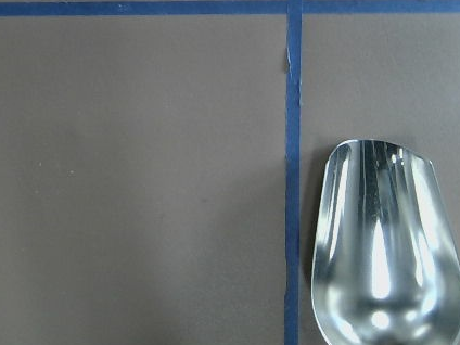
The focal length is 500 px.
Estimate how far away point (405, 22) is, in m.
0.36
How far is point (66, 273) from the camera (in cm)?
37.1
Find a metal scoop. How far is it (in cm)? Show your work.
Position in the image: (385, 255)
Endpoints: (314, 254), (457, 254)
Size in the image = 457 - 314 = 143 px
Real size ≈ 9.8 cm
Distance = focal length · real size / size in the image = 500 · 9.8 / 143 = 34.3 cm
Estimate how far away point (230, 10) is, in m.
0.36
